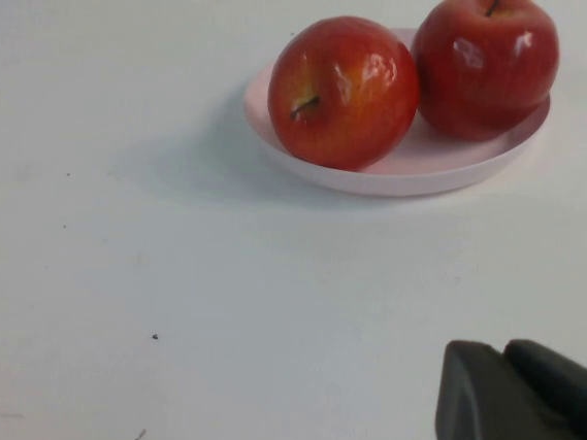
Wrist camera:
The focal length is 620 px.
the apples_width: 3 in
the apples z-depth: 12 in
